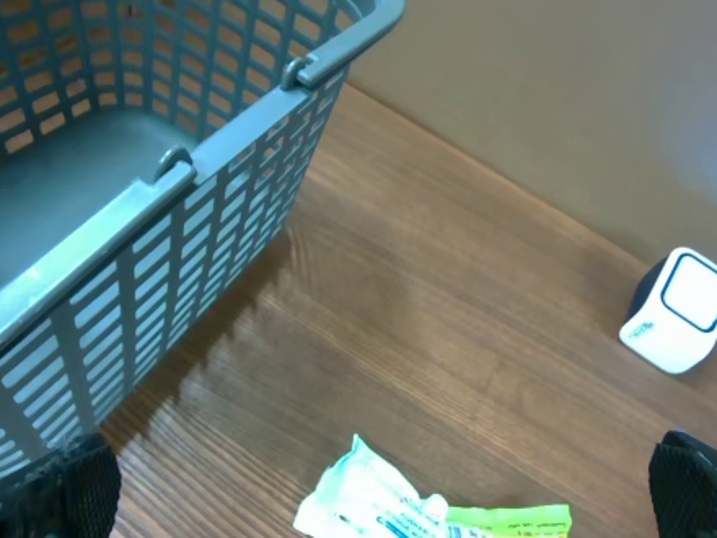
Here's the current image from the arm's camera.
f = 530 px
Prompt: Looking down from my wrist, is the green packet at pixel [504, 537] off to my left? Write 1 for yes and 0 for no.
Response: 0

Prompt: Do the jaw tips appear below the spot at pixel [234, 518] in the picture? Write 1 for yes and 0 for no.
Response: 0

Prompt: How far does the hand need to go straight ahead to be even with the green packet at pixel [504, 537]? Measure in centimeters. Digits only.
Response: 21.8

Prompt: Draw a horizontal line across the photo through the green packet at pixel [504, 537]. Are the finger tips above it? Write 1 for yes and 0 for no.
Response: 1

